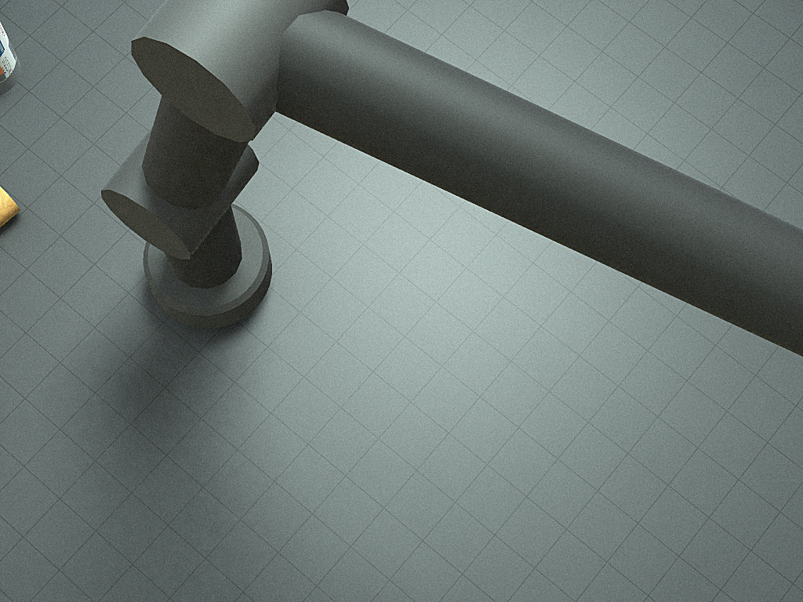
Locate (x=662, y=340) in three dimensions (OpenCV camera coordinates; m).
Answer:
(0.186, 0.028, 0.995)

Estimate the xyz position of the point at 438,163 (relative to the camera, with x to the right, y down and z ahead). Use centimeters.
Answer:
(1.6, -6.0, 61.1)

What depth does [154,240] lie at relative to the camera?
874mm

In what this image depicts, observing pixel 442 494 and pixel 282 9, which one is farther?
pixel 442 494

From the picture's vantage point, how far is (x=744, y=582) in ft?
3.068

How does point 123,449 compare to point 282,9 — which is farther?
point 123,449

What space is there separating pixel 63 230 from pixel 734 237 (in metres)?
0.571

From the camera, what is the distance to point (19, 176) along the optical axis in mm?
1038

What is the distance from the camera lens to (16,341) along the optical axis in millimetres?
993

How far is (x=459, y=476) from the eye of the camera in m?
0.959

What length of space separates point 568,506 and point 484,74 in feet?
1.113

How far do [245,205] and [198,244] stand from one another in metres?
0.174

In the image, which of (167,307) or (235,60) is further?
(167,307)

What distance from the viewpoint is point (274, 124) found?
105.4 cm

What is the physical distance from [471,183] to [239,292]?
0.385 meters

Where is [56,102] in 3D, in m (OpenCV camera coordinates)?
(-0.262, -0.151, 1.060)

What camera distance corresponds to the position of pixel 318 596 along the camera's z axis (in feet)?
3.053

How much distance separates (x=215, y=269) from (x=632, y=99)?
1.147 feet

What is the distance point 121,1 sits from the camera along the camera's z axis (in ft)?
3.582

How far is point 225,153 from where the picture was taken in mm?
728

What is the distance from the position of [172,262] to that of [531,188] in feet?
1.293
